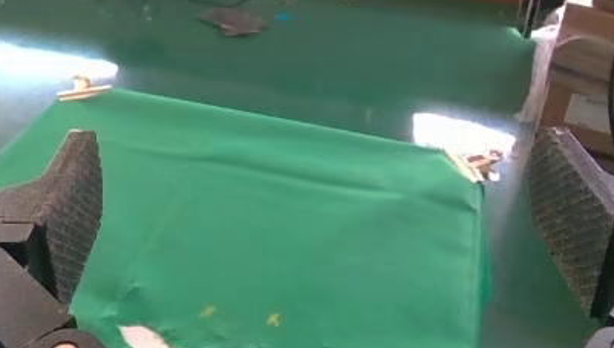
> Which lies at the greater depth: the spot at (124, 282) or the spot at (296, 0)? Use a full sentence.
Of the spot at (124, 282) and the spot at (296, 0), the more distant from the viewpoint is the spot at (296, 0).
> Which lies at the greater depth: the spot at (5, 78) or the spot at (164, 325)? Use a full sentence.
Of the spot at (5, 78) and the spot at (164, 325), the more distant from the viewpoint is the spot at (5, 78).
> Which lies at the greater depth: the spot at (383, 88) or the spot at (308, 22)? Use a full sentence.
Of the spot at (383, 88) and the spot at (308, 22), the more distant from the viewpoint is the spot at (308, 22).
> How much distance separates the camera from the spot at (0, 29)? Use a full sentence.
The distance from the camera to the spot at (0, 29) is 2.67 m.
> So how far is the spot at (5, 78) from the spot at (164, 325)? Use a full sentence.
The Euclidean distance from the spot at (5, 78) to the spot at (164, 325) measures 2.06 m.
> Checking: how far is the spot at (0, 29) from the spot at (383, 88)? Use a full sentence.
distance from the spot at (0, 29) to the spot at (383, 88) is roughly 1.60 m
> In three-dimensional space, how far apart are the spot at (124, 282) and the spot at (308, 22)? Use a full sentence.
Measured point to point, the spot at (124, 282) and the spot at (308, 22) are 2.30 m apart.
